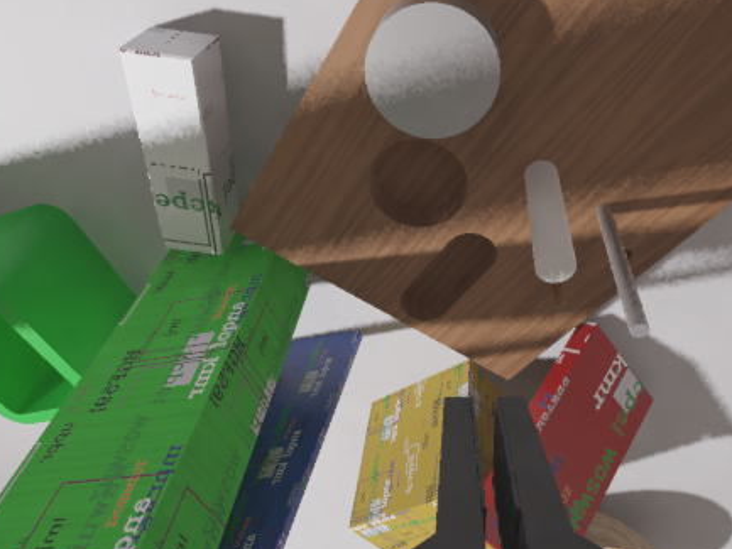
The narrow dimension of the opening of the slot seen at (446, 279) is 2.1 cm.
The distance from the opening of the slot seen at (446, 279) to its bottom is 1.4 cm.
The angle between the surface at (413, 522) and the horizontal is 0 degrees.
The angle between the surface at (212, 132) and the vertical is 1 degree.
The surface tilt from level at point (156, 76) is 0 degrees.
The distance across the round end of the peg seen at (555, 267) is 1.2 cm.
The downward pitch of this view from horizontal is 50 degrees.
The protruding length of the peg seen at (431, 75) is 1.5 cm.
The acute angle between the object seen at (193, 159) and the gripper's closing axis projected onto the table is 83 degrees.
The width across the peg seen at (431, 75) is 4.1 cm.
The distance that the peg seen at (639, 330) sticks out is 6.5 cm.
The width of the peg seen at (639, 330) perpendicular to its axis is 0.6 cm.
